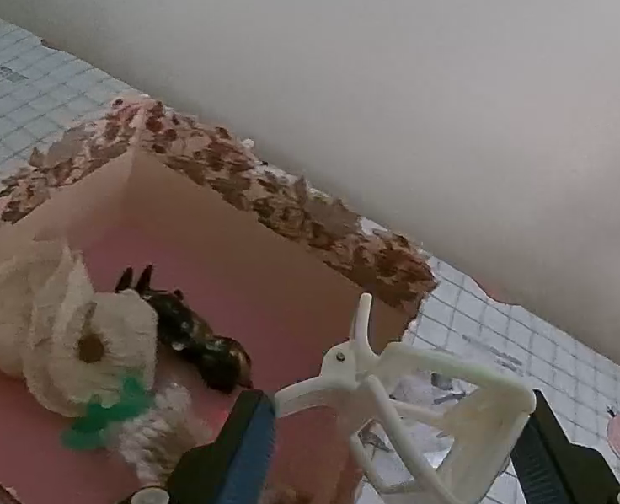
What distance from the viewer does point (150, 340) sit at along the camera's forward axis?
11.52 inches

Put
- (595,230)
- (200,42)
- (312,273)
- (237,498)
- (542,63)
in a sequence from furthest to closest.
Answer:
(200,42) > (595,230) > (542,63) > (312,273) > (237,498)

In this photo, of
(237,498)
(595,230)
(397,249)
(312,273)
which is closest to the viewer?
(237,498)

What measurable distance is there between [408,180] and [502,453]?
1.535 feet

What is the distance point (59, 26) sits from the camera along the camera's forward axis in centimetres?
60.0

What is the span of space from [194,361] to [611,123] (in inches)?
16.69

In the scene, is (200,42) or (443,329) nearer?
(443,329)

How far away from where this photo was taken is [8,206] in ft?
0.816

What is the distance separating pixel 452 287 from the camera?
19.08 inches

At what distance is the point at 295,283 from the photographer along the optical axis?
0.346 meters

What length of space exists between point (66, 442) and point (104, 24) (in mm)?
518

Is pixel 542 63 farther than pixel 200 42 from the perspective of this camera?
No

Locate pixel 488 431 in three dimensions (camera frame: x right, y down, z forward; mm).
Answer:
(36, 37, 98)

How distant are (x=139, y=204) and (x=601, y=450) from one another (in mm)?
446

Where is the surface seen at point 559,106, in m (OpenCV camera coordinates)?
(0.235, -0.142, 0.442)

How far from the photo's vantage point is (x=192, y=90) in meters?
0.580

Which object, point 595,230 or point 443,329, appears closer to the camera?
point 443,329

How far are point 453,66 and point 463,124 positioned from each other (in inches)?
2.38

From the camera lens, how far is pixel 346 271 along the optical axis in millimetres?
328

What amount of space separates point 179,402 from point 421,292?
15.5 centimetres

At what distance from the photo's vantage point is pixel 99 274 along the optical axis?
0.342 metres

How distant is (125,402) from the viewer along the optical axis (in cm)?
26.8

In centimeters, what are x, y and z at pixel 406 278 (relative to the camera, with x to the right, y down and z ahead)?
(5.8, 1.6, 31.0)
